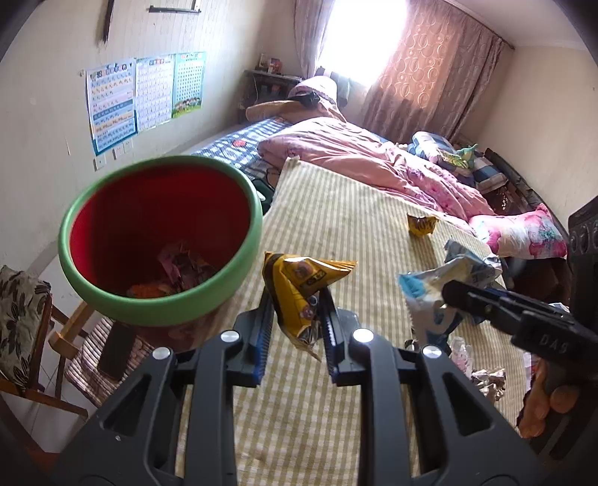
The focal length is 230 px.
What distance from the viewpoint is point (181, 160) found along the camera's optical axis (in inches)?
11.26

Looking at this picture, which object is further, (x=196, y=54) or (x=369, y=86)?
(x=369, y=86)

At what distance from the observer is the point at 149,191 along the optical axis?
0.933 ft

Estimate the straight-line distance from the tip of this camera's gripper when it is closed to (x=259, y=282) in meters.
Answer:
0.116

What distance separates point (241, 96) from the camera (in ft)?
7.716

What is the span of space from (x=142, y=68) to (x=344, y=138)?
1.419 metres

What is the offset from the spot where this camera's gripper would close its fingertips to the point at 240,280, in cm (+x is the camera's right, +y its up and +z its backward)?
(-5.2, -0.7, -7.4)

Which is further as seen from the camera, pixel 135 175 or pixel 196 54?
pixel 196 54

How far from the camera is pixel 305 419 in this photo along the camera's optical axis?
0.490ft

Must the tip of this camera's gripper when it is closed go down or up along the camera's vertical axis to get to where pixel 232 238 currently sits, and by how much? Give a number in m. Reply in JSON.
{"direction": "up", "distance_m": 0.030}

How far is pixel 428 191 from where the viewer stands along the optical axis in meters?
1.187

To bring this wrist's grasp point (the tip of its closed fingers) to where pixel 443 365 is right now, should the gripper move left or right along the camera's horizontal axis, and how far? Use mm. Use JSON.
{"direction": "right", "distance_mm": 47}

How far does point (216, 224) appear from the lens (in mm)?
319

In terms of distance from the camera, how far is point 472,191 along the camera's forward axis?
3.756 ft

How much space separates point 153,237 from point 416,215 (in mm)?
492

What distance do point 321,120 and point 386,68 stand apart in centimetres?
158.3

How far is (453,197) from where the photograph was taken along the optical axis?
1.122 meters

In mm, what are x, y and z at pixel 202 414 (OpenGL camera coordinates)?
(-24, -46, -41)

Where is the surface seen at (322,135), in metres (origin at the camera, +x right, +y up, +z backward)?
(0.126, 0.505, -1.097)

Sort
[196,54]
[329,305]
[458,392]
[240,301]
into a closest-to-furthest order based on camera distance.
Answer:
[458,392] < [329,305] < [240,301] < [196,54]

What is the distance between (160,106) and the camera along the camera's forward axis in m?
1.327

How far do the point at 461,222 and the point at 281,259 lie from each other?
1119 mm

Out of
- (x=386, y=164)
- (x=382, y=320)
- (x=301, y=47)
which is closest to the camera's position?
(x=382, y=320)

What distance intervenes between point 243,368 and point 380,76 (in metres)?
2.875

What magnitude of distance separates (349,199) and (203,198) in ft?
0.797

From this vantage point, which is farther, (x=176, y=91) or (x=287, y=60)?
(x=287, y=60)

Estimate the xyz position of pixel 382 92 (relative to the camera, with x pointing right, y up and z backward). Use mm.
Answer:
(975, 1639, -2175)
